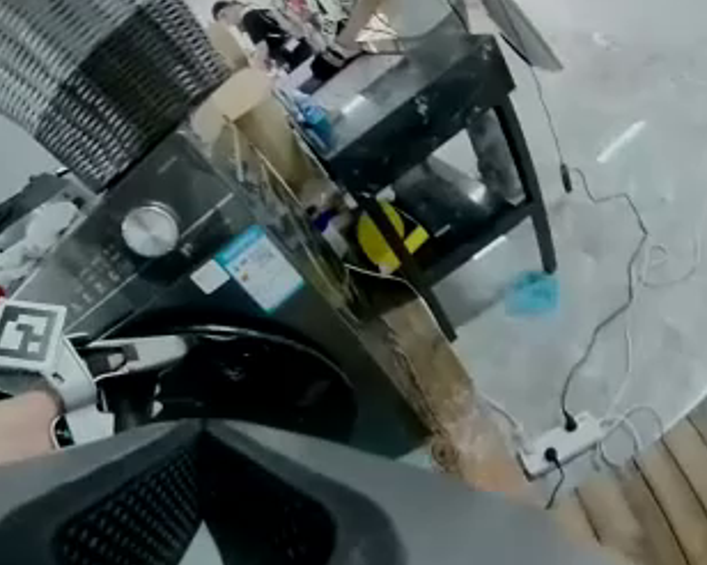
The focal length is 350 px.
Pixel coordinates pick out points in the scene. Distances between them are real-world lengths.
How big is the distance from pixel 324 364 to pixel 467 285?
98.8 centimetres

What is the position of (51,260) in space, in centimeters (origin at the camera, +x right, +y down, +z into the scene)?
(-36.5, -2.0, 31.7)

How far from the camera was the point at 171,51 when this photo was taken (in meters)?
0.305

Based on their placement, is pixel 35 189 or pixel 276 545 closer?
pixel 276 545

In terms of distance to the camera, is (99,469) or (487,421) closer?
(99,469)

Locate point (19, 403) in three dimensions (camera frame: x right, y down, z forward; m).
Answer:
(-0.241, 0.104, 0.177)

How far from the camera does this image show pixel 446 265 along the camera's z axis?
1.082 meters

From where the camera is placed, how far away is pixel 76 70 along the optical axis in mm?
256

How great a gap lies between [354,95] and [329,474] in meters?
1.114

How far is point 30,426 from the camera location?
0.177 m

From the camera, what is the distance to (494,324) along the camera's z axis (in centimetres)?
125.1

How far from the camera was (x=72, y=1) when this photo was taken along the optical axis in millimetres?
211

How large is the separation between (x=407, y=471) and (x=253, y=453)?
0.040 metres

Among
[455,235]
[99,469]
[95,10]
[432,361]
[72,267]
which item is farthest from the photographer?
[455,235]

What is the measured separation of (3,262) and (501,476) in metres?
1.066

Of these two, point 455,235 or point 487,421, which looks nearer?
point 487,421

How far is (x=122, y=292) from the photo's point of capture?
0.371 metres

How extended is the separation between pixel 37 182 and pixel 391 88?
1.468 metres

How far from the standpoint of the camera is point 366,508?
6.9 centimetres

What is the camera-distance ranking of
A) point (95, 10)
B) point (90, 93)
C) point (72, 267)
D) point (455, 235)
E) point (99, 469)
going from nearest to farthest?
1. point (99, 469)
2. point (95, 10)
3. point (90, 93)
4. point (72, 267)
5. point (455, 235)

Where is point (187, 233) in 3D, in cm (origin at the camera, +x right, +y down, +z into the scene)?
(-18.6, -5.6, 36.1)

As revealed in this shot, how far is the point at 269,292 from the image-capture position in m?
0.440

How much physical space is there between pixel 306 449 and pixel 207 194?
1.074 feet
